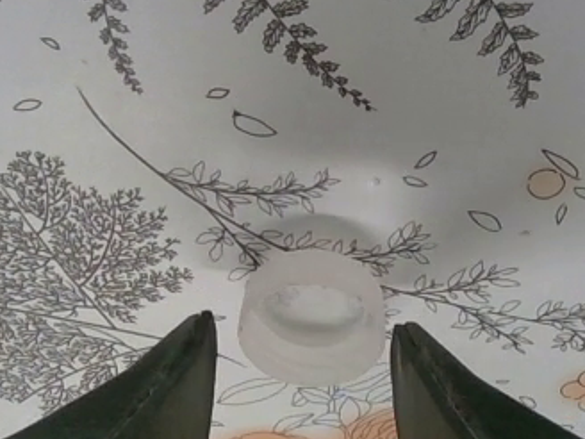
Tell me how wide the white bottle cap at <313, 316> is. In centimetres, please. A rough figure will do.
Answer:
3 cm
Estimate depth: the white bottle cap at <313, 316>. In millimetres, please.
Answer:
160 mm
